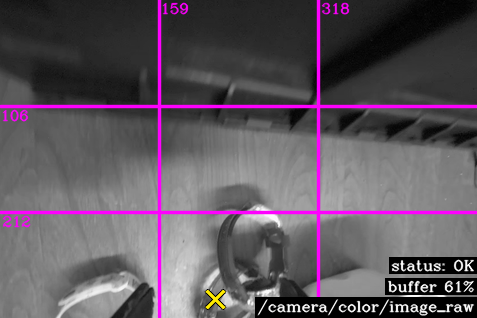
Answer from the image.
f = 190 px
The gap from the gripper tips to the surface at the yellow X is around 3.3 inches.
